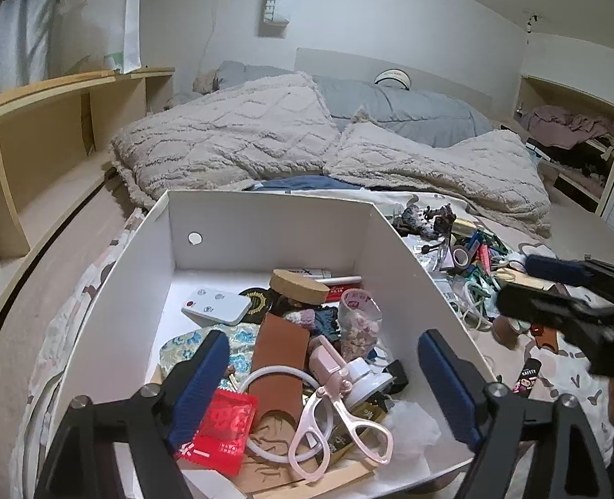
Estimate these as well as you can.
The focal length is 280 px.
### Is there a white remote in view? Reply YES or NO.
YES

### Report the depth value at pixel (361,94). I need it in m.
about 0.902 m

### Estimate the distance that separates pixel (161,252) and the red packet at (220,428). I need it in m.
about 0.208 m

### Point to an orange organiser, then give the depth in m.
not in view

